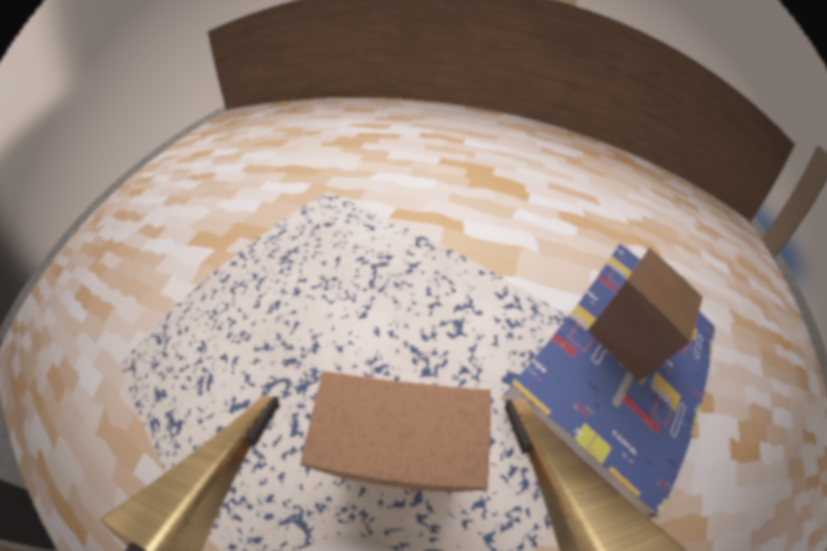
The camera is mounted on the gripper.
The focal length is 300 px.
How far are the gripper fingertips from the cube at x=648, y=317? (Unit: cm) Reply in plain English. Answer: Distance from the claw tips to the cube at x=648, y=317 is estimated at 14.7 cm.
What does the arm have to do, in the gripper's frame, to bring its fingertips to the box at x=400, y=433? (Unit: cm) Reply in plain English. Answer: Along the gripper's own axes, the box at x=400, y=433 is offset from the fingertips by 0.5 cm to the right, 0.3 cm down and 1.1 cm back.
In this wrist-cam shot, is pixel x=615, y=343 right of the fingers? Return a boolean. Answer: True
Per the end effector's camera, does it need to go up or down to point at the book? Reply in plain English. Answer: In my own camera frame, to point at the book I have to go down.
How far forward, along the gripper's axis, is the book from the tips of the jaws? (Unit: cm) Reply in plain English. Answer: Ignoring sideways offset, the book is ahead of the fingertips along the gripper's axis by 3.5 cm.
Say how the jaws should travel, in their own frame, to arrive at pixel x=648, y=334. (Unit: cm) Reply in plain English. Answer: Relative to the gripper's fingertips, pixel x=648, y=334 is positioned 14.6 cm to the right, 1.0 cm up and 3.6 cm forward.
